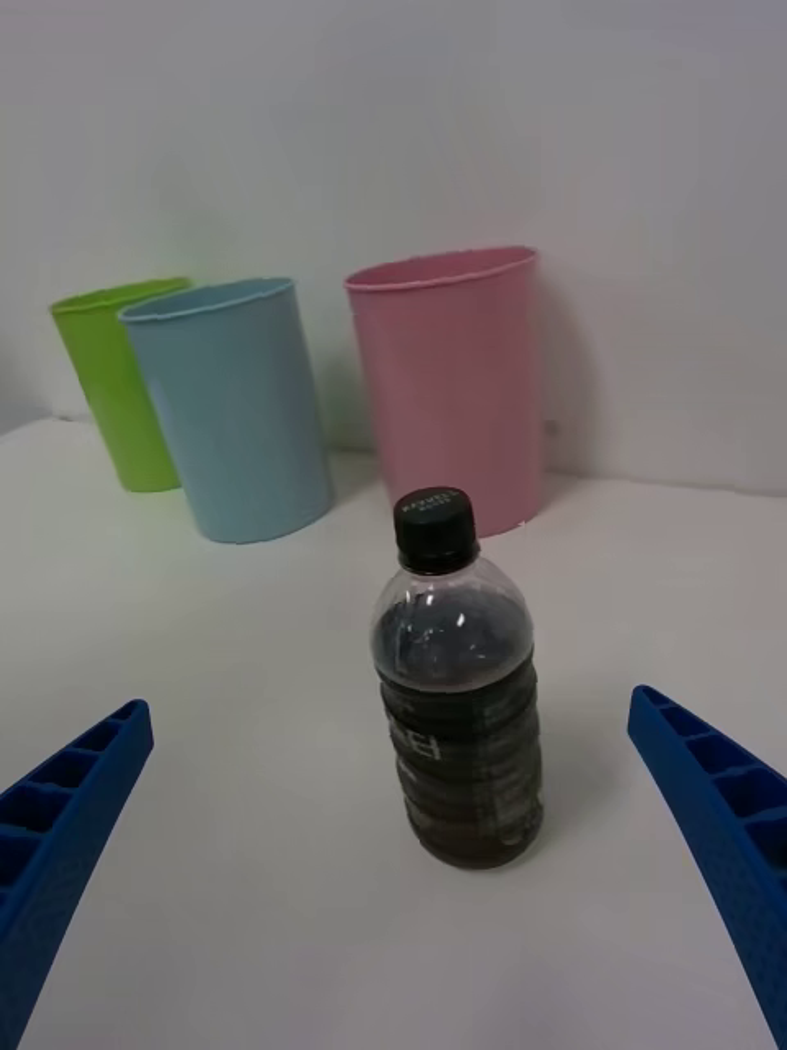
1. Find the true width of the small dark-liquid plastic bottle. (Unit: centimetres)
Roughly 6.5 centimetres.
2. So how far away from us is the small dark-liquid plastic bottle in this picture in centimetres?
Roughly 24.6 centimetres.
